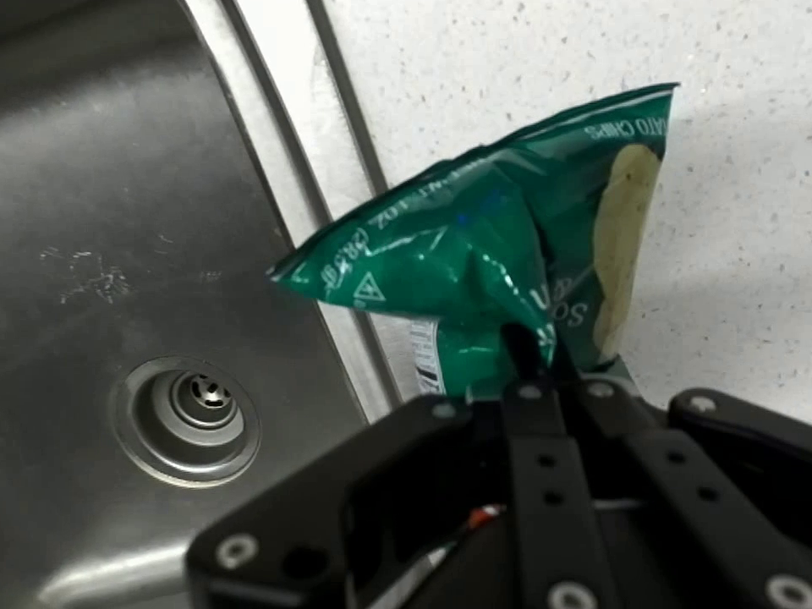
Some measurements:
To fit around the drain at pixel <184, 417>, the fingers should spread 11.4 centimetres.
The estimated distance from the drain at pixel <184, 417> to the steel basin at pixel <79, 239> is 17.1 centimetres.
